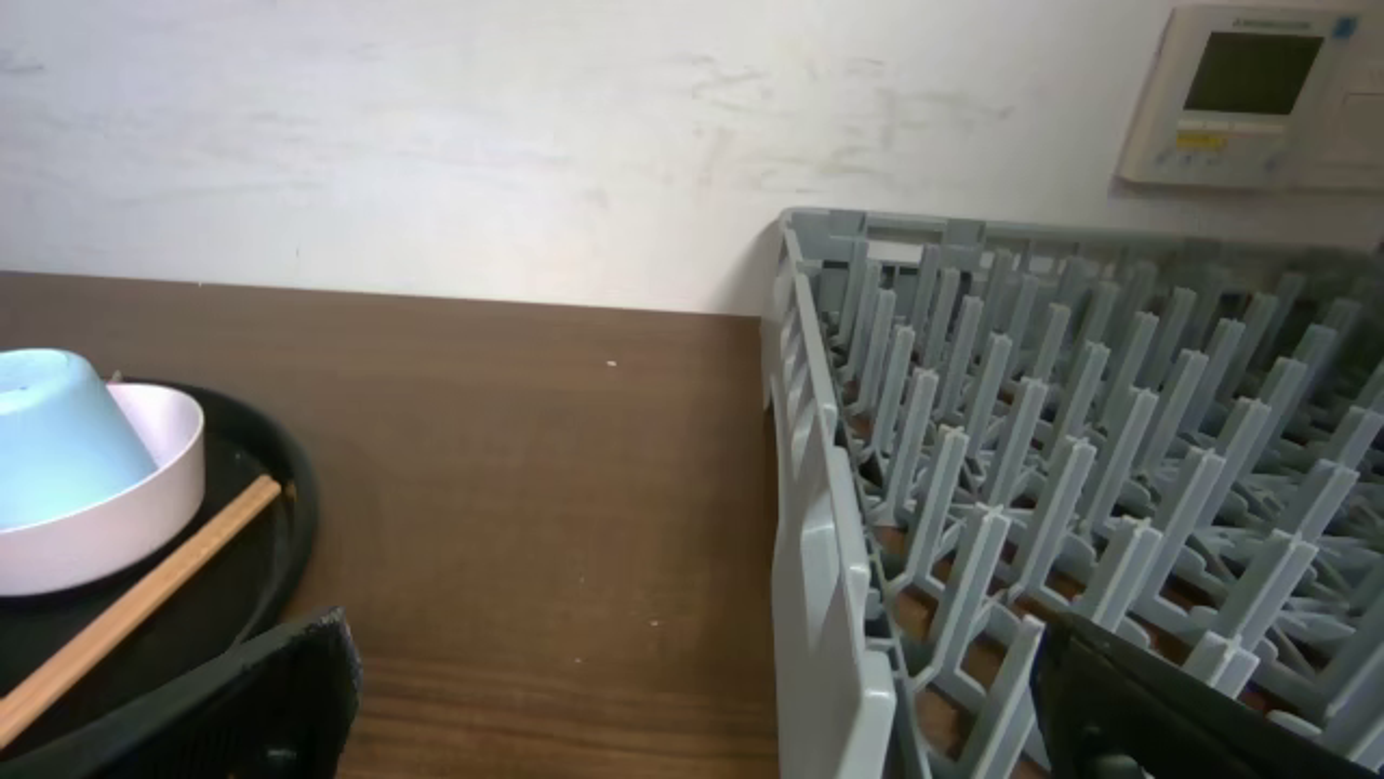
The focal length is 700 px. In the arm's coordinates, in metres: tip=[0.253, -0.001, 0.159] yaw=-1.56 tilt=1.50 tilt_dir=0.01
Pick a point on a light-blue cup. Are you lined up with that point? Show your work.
Light-blue cup: at (74, 455)
Going straight down, the gripper lands: below the picture
Offset right in the picture ≈ -0.263 m
Offset up in the picture ≈ 0.181 m
Picture right, in the arm's axes = (cos(yaw), sin(yaw)) = (cos(-1.56), sin(-1.56)) = (0.011, -1.000)
Picture up, in the arm's axes = (-sin(yaw), cos(yaw)) = (1.000, 0.011)
Move = offset right × picture right + offset up × picture up = -0.263 × (0.011, -1.000) + 0.181 × (1.000, 0.011) = (0.178, 0.265) m
Target = tip + move = (0.253, -0.001) + (0.178, 0.265) = (0.431, 0.264) m
Length of the move = √(0.178² + 0.265²) = 0.319 m
Lined up (within 0.02 m)? 0.319 ≥ 0.02, so no
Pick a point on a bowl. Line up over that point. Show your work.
Bowl: at (70, 550)
Going straight down, the gripper lands: below the picture
Offset right in the picture ≈ -0.259 m
Offset up in the picture ≈ 0.158 m
Picture right, in the arm's axes = (cos(yaw), sin(yaw)) = (cos(-1.56), sin(-1.56)) = (0.011, -1.000)
Picture up, in the arm's axes = (-sin(yaw), cos(yaw)) = (1.000, 0.011)
Move = offset right × picture right + offset up × picture up = -0.259 × (0.011, -1.000) + 0.158 × (1.000, 0.011) = (0.155, 0.261) m
Target = tip + move = (0.253, -0.001) + (0.155, 0.261) = (0.408, 0.260) m
Length of the move = √(0.155² + 0.261²) = 0.304 m
Already lined up (within 0.02 m)? 0.304 ≥ 0.02, so no
